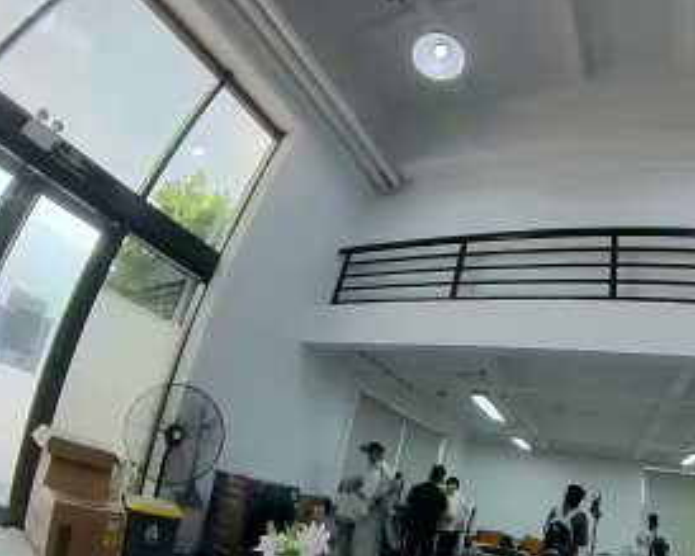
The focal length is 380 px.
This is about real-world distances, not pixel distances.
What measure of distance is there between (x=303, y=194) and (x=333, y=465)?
320.9 centimetres

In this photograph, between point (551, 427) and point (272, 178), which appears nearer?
point (272, 178)

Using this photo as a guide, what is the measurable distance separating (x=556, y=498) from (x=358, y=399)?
370.0 cm

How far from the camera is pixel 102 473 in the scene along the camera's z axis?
93.12 inches

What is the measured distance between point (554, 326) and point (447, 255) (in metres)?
1.476

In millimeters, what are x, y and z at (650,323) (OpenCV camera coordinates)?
(2203, 213, 2269)

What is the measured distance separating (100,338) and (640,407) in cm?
559.5

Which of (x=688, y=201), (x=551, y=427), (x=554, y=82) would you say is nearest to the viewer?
(x=688, y=201)

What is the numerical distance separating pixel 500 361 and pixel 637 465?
11.967ft

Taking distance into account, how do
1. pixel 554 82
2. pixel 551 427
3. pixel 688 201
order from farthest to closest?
pixel 551 427, pixel 554 82, pixel 688 201

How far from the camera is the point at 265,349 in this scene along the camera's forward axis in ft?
12.784

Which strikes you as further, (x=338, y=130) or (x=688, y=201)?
(x=338, y=130)

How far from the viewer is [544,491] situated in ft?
16.253

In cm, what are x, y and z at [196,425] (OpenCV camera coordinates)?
(-134.2, 117.8, 316.4)

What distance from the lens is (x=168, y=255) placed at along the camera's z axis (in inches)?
137.82

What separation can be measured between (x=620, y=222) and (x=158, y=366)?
14.275 ft

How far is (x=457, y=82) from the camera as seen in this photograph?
467.6 centimetres

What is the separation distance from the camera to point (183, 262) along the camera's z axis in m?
3.608

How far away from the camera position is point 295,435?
4.005 meters

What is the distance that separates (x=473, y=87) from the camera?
4656 mm

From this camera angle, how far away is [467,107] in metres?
4.907

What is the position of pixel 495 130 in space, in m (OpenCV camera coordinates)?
(1.695, -1.875, 4.541)
